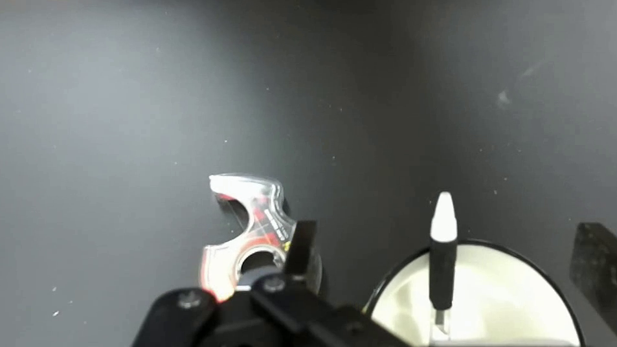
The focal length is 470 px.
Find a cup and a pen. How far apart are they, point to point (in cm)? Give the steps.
Cup: at (512, 297), depth ≈ 20.2 cm
Pen: at (442, 272), depth ≈ 19.5 cm
Gap across the image ≈ 3.3 cm
Depth gap = 20.2 − 19.5 = 0.7 cm
Total distance = √(gap across the image² + depth gap²) = √(3.3² + 0.7²) = 3.4 cm
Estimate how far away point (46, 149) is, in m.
0.280
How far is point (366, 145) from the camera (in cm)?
31.3
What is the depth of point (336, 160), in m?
0.306
